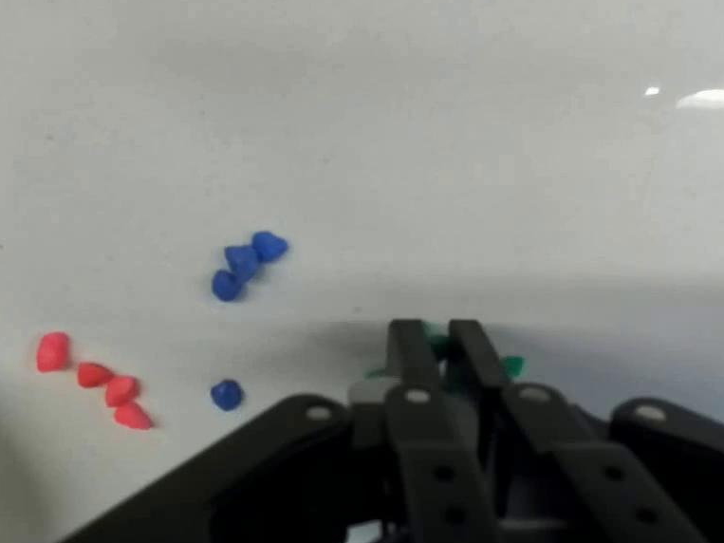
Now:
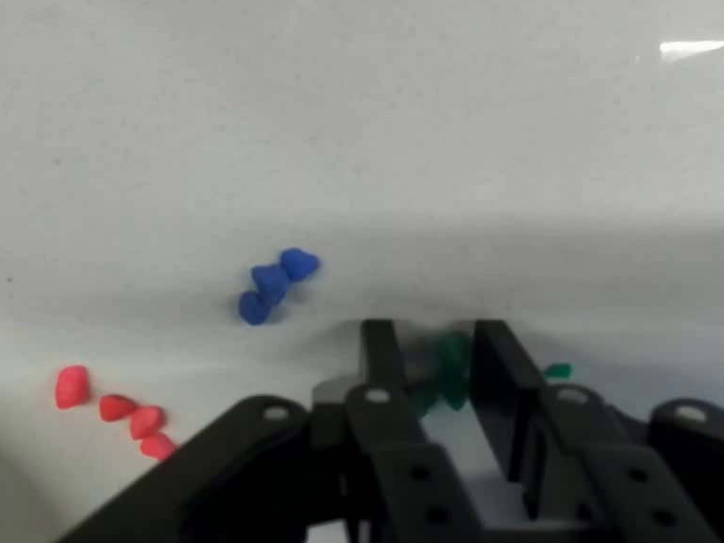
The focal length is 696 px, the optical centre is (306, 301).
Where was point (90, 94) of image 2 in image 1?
[83, 76]
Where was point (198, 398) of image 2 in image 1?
[172, 371]
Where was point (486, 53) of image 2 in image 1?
[446, 58]
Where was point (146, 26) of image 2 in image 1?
[136, 16]
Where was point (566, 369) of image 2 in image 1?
[518, 363]
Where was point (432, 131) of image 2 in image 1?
[395, 127]
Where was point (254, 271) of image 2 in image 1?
[227, 250]
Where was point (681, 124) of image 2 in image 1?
[627, 134]
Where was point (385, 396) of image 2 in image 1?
on the gripper
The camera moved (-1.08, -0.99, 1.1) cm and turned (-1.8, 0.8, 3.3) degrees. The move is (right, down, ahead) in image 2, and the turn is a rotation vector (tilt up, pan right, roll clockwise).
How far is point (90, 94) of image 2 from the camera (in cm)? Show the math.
In image 1: (83, 76)
Lens distortion: small
Without the rotation = (83, 76) rotated by (1.8, -0.8, -3.3) degrees = (56, 64)
Shift in x = 56 - 90 = -34 px
Pixels from centre = 56 - 306 = -250 px
Depth = (focal length * move right - pixels from centre * move ahead) / shift = (696 * (-1.08) - (-250) * 1.1) / (-34) = (-751.68 - (-275)) / (-34) = -476.68 / (-34) = 14.0 cm
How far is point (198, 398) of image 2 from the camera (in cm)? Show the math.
In image 1: (172, 371)
Lens distortion: small
Without the rotation = (172, 371) rotated by (1.8, -0.8, -3.3) degrees = (166, 357)
Shift in y = 357 - 398 = -41 px
Pixels from centre = 357 - 301 = 56 px
Depth = (focal length * move down - pixels from centre * move ahead) / shift = (696 * (-0.99) - 56 * 1.1) / (-41) = (-689.04 - 61.6) / (-41) = -750.64 / (-41) = 18.3 cm
